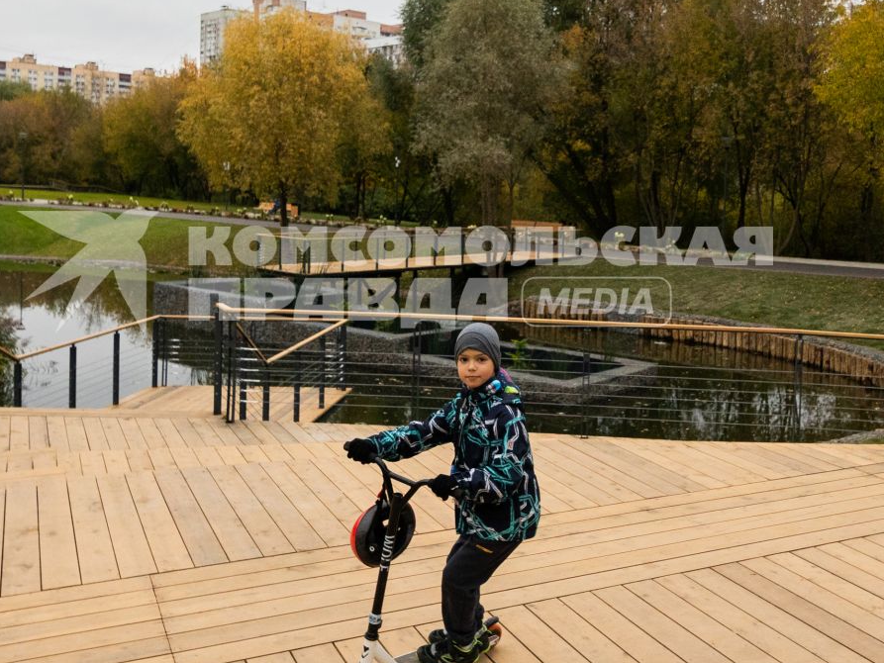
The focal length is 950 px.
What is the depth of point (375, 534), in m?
2.795
